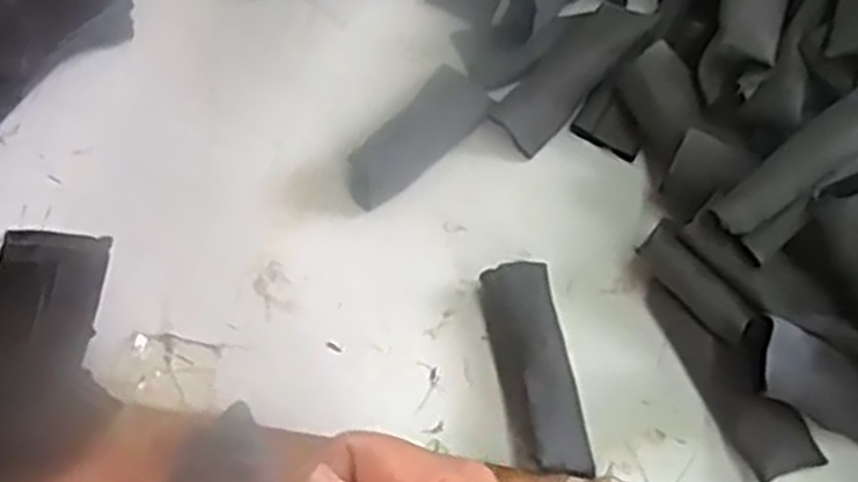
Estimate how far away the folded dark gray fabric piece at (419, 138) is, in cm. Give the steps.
Opposite edges: (353, 200), (475, 82)
True span ≈ 9.4 cm
Span in pixels = √((475 − 353)² + (200 − 82)²) = 170 px
Focal length ≈ 910 px
Distance = focal length × true span / span in pixels = 910 × 9.4 / 170 = 50.3 cm
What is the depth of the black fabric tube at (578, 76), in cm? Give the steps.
Opposite edges: (654, 15), (522, 154)
True span ≈ 10.7 cm
Span in pixels = √((654 − 522)² + (154 − 15)²) = 192 px
Distance = focal length × true span / span in pixels = 910 × 10.7 / 192 = 50.7 cm
